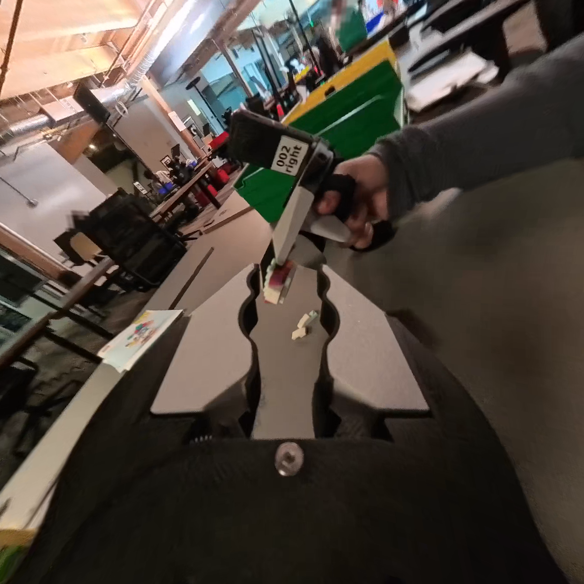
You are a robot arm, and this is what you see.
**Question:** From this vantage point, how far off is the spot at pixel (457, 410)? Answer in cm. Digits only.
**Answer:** 6.3

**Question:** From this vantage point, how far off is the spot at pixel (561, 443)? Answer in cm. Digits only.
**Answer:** 11.3

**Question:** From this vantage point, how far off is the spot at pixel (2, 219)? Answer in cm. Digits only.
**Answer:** 479.2

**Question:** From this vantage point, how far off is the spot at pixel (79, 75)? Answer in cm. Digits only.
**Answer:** 463.0

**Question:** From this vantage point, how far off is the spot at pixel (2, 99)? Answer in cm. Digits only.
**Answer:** 376.4

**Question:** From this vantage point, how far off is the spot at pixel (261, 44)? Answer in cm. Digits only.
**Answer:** 367.3

